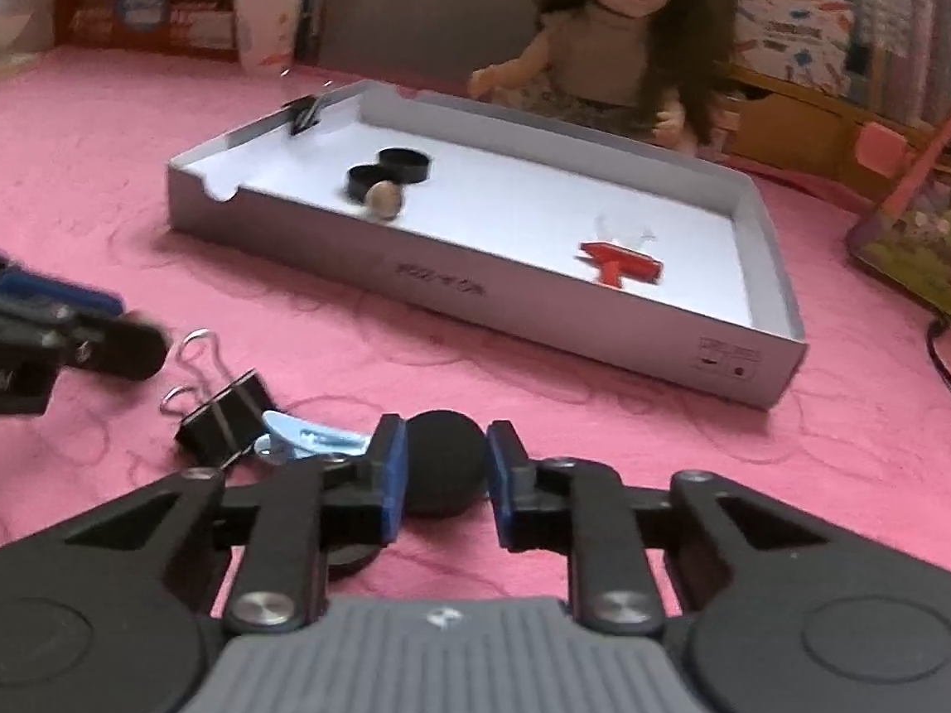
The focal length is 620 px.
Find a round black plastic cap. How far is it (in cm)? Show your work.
Location: (447, 460)
Endpoints: (446, 518), (448, 410)
Size in pixels = √((448 - 446)² + (518 - 410)²) = 108 px
True size ≈ 2.9 cm
Distance from the camera = focal length · true size / size in pixels = 620 · 2.9 / 108 = 16.6 cm
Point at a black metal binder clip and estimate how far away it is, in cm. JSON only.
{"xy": [225, 414], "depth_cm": 17.8}
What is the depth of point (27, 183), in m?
0.322
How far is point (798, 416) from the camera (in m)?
0.229
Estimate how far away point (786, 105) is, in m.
0.498
